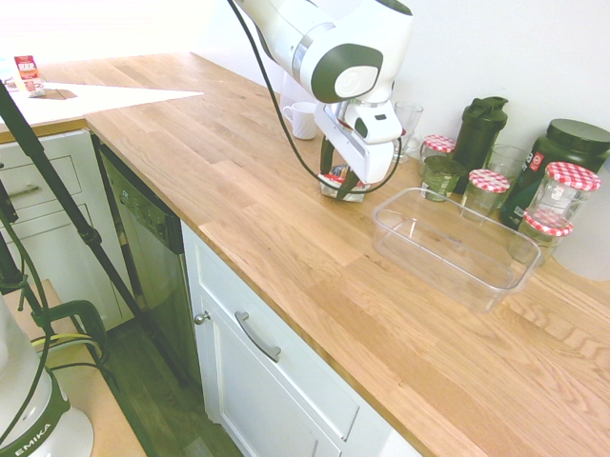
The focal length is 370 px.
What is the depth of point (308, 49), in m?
0.47
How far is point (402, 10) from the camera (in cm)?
48.0
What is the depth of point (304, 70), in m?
0.48
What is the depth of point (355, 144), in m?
0.62
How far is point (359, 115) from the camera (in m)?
0.57
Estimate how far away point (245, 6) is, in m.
0.47
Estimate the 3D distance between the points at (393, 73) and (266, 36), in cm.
19.0
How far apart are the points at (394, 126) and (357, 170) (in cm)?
9.4
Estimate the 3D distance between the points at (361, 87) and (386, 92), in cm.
8.1
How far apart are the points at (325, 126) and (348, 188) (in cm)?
12.5
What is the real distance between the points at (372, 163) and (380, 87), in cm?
11.4
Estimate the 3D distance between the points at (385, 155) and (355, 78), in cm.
14.6
